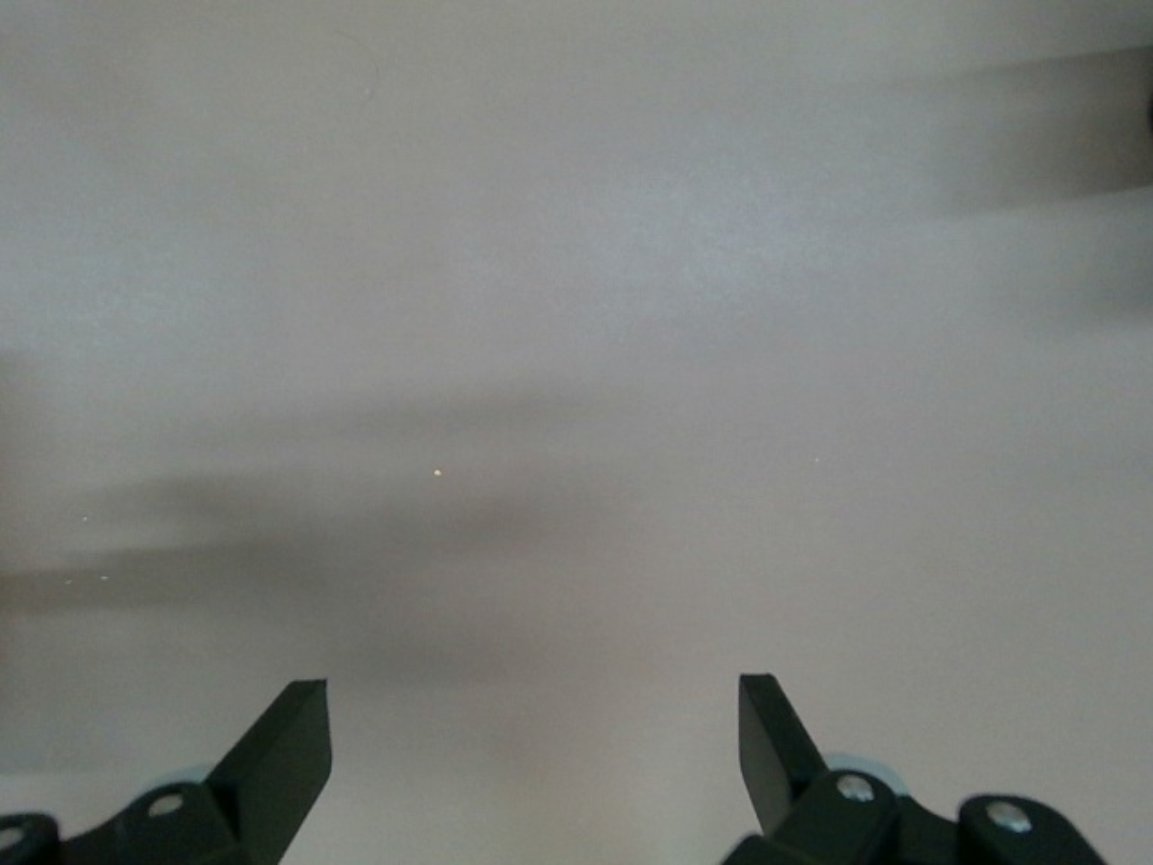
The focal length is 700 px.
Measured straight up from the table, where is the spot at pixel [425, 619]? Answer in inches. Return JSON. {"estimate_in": 0.0}
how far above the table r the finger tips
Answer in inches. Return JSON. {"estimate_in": 16.4}
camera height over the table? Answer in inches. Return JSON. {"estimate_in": 22.3}
